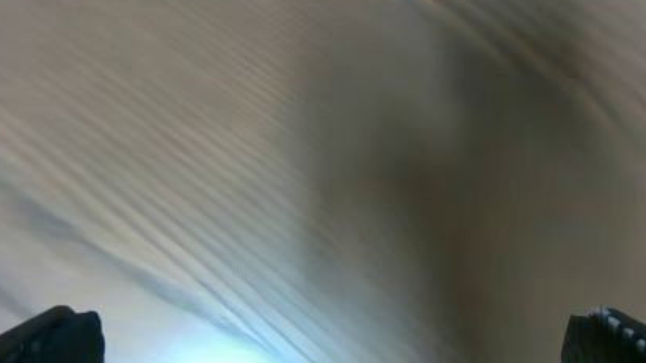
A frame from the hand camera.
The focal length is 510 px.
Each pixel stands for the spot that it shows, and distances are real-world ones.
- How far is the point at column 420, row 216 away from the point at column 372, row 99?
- approximately 2.6 inches
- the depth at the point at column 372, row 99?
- approximately 10.4 inches
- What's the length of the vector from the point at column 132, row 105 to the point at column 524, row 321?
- approximately 8.9 inches
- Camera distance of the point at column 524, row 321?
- approximately 9.6 inches
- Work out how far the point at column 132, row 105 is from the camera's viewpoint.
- approximately 10.6 inches
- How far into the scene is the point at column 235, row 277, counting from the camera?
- approximately 9.9 inches
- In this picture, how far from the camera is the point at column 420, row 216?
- approximately 10.0 inches
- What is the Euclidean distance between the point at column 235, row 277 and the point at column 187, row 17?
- approximately 5.6 inches
